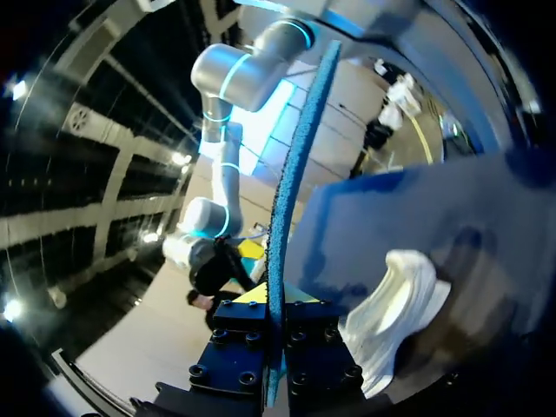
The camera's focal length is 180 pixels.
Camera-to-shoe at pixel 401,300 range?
21 centimetres
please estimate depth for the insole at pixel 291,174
7 centimetres
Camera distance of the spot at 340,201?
69 centimetres
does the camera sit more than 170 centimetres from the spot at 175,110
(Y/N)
Y
